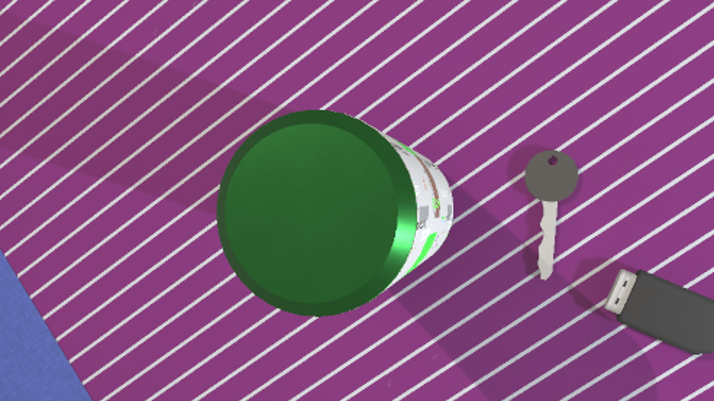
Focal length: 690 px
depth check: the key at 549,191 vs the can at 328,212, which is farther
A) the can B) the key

B) the key

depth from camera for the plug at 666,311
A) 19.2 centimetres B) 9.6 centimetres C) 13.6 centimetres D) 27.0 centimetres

D) 27.0 centimetres

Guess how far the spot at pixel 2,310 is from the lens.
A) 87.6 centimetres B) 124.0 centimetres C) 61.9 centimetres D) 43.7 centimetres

B) 124.0 centimetres

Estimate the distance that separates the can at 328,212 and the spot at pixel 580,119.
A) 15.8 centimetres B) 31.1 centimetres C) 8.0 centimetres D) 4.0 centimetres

A) 15.8 centimetres

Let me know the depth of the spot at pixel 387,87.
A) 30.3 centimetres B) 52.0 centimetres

A) 30.3 centimetres

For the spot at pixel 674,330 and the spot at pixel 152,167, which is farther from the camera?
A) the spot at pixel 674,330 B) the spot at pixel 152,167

B) the spot at pixel 152,167

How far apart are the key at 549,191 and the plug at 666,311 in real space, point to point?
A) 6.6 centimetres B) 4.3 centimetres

A) 6.6 centimetres

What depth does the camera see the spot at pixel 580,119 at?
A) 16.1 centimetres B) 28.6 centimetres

B) 28.6 centimetres

